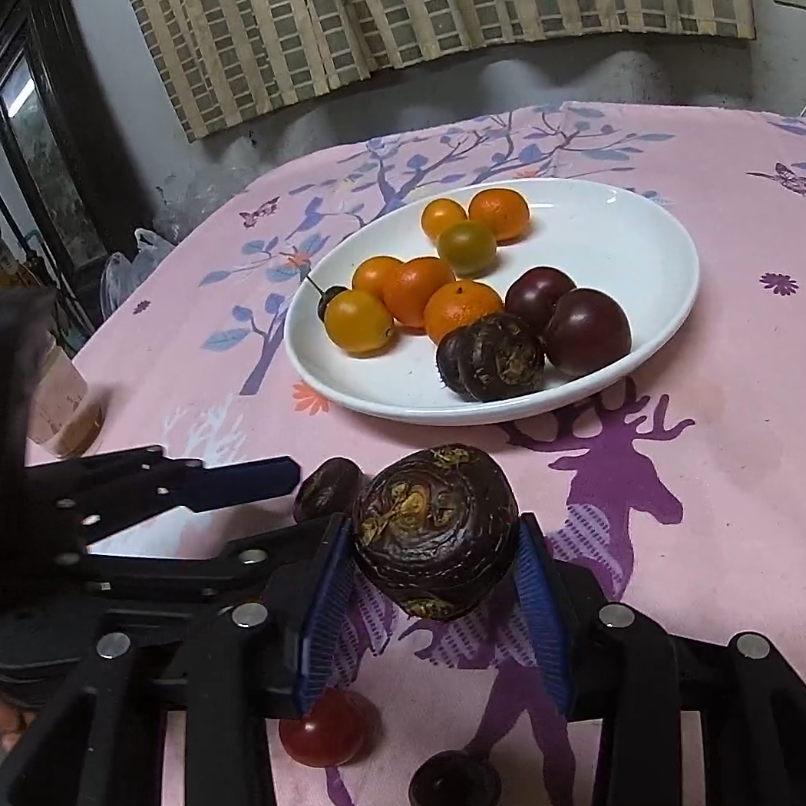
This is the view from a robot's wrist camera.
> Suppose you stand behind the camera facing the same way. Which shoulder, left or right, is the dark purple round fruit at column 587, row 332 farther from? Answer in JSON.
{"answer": "left"}
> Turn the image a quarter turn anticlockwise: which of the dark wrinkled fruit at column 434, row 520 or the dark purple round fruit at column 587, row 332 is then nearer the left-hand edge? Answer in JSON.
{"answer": "the dark purple round fruit"}
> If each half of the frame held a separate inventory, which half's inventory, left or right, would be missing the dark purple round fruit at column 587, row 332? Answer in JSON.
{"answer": "left"}
